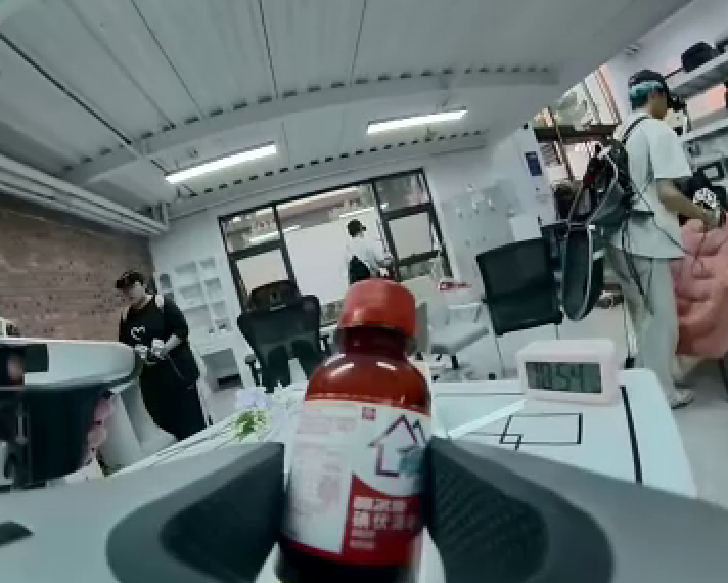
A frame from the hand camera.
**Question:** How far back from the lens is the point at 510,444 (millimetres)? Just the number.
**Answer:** 328

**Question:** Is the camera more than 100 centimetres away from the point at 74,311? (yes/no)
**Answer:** Yes

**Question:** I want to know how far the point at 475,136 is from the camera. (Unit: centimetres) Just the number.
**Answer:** 454.6

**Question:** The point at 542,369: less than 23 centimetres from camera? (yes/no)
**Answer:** No

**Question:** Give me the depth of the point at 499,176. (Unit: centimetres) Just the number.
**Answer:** 459.3

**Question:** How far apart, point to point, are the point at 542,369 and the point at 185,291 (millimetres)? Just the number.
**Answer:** 4646

